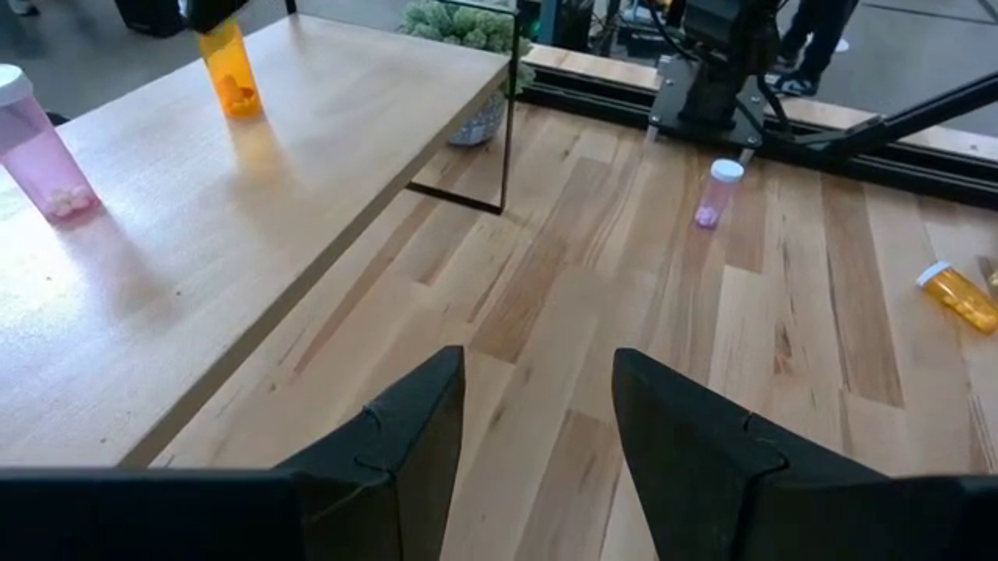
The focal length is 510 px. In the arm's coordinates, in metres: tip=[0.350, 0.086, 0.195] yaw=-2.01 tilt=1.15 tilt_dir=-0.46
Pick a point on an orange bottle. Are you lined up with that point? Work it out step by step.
Orange bottle: pixel (231, 74)
Going straight down, the gripper lands: below the image
Gap right in the image: about -0.165 m
Gap up in the image: about 0.226 m
Image right, in the arm's axes = (cos(yaw), sin(yaw)) = (cos(-2.01), sin(-2.01)) = (-0.425, -0.905)
Image up, in the arm's axes = (-sin(yaw), cos(yaw)) = (0.905, -0.425)
Move = gap right * image right + gap up * image up = -0.165 * (-0.425, -0.905) + 0.226 * (0.905, -0.425) = (0.275, 0.053) m
Target = tip + move = (0.350, 0.086) + (0.275, 0.053) = (0.625, 0.139) m
Distance to move = sqrt(0.275^2 + 0.053^2) = 0.280 m
Lined up (within 0.02 m)? 0.280 >= 0.02, so no
